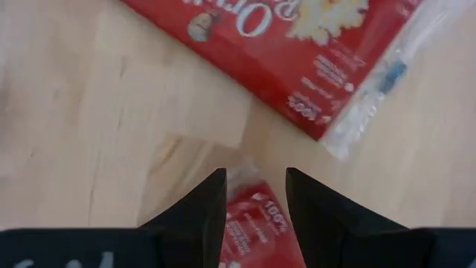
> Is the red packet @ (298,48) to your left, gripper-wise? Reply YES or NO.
NO
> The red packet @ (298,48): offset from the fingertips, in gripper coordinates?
1.9cm to the right, 5.5cm up, 2.5cm forward
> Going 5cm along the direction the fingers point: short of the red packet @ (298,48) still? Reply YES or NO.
NO
